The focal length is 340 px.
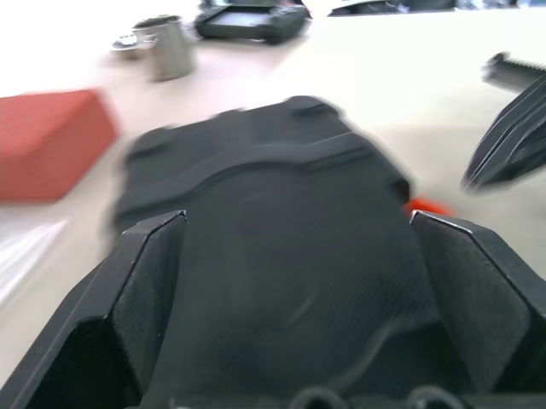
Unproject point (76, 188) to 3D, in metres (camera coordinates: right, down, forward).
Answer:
(-0.166, -0.015, 0.283)

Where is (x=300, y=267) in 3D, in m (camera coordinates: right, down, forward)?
(0.012, 0.026, 0.145)

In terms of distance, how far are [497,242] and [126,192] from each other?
0.194 metres

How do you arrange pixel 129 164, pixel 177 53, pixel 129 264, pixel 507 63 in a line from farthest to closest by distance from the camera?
pixel 177 53 > pixel 129 164 > pixel 507 63 > pixel 129 264

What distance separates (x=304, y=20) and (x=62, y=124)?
1.388ft

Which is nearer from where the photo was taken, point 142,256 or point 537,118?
point 142,256

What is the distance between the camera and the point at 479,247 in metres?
0.072

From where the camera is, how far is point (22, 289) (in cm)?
19.6

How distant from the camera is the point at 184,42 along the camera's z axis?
0.461m

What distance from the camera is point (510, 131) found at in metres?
0.151

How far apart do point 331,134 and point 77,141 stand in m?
0.223

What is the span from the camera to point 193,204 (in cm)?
18.8

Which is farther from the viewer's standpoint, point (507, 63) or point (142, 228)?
point (507, 63)

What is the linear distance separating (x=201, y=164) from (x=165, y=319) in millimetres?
148

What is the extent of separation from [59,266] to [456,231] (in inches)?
8.63

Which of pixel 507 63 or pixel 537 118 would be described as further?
pixel 507 63

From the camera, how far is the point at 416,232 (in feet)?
0.328

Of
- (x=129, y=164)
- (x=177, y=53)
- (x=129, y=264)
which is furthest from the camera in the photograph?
(x=177, y=53)

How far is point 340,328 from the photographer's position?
124 millimetres

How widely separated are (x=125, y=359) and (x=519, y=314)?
0.072 meters

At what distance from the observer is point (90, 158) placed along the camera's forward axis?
1.013 ft

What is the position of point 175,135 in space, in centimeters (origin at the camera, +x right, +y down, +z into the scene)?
(-7.3, -5.4, 25.4)

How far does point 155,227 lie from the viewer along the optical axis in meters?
0.080
